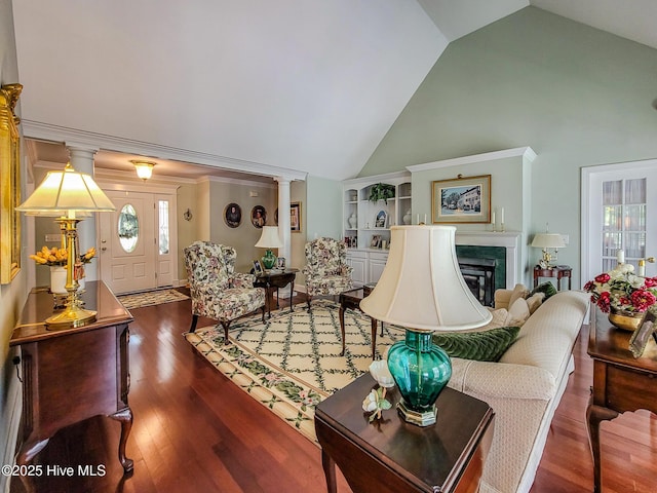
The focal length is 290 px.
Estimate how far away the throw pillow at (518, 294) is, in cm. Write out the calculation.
Opposite edges: (524, 285), (509, 308)
Real size ≈ 24.1 cm
Size in pixels = √((524 − 509)² + (308 − 285)²) = 27 px
Distance = focal length × real size ÷ size in pixels = 290 × 24.1 ÷ 27 = 258.9 cm
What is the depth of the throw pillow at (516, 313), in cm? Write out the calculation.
Opposite edges: (526, 300), (506, 326)
Real size ≈ 21.6 cm
Size in pixels = √((526 − 506)² + (326 − 300)²) = 33 px
Distance = focal length × real size ÷ size in pixels = 290 × 21.6 ÷ 33 = 189.8 cm
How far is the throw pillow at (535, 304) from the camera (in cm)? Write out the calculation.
Opposite edges: (544, 293), (528, 309)
Real size ≈ 15.9 cm
Size in pixels = √((544 − 528)² + (309 − 293)²) = 23 px
Distance = focal length × real size ÷ size in pixels = 290 × 15.9 ÷ 23 = 200.5 cm
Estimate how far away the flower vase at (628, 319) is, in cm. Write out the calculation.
Opposite edges: (607, 313), (643, 317)
Real size ≈ 17.5 cm
Size in pixels = √((643 − 607)² + (317 − 313)²) = 36 px
Distance = focal length × real size ÷ size in pixels = 290 × 17.5 ÷ 36 = 141.0 cm
